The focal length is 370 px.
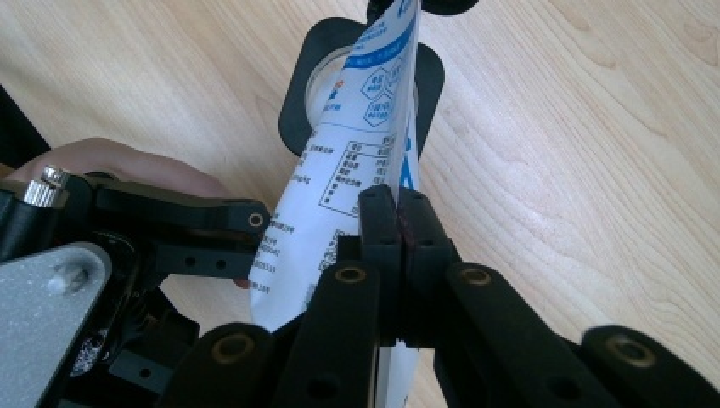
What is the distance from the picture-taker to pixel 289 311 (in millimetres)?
113

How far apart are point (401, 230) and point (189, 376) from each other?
54 mm

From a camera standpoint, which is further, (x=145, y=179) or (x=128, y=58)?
(x=128, y=58)

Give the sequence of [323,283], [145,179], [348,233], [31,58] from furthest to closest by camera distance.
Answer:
[31,58] > [145,179] > [348,233] > [323,283]

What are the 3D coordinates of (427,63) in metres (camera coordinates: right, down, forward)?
(0.034, -0.070, 0.182)

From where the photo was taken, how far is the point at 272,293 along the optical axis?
0.118 meters

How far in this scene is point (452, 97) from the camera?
26.4 cm

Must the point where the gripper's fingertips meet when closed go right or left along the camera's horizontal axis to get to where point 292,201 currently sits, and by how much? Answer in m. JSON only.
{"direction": "left", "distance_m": 0.032}

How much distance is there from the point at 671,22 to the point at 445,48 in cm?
16.6

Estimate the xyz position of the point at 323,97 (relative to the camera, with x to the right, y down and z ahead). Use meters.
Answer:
(-0.018, -0.054, 0.185)

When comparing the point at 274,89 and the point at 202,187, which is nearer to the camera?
the point at 202,187

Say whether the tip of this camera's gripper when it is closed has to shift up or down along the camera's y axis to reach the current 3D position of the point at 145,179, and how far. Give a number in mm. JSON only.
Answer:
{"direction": "up", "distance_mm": 20}

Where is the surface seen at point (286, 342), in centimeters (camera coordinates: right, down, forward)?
(-1.3, 2.4, 6.4)

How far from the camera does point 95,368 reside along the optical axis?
125 millimetres

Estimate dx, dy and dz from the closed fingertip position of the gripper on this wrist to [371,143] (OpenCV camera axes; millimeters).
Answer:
(-5, -30, 20)

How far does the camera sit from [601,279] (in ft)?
0.886

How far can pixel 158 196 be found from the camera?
126 mm

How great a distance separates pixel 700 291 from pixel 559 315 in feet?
0.350

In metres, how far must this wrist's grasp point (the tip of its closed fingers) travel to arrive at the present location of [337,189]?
0.026

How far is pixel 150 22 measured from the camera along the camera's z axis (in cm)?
25.9

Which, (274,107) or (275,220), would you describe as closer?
(275,220)

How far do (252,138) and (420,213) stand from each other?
0.645 ft

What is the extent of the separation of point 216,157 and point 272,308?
0.176 metres

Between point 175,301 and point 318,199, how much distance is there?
19.5 centimetres

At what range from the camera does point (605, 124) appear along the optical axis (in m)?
0.267

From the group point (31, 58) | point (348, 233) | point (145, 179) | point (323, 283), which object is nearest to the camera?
point (323, 283)

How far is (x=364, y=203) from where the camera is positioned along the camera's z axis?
101 mm
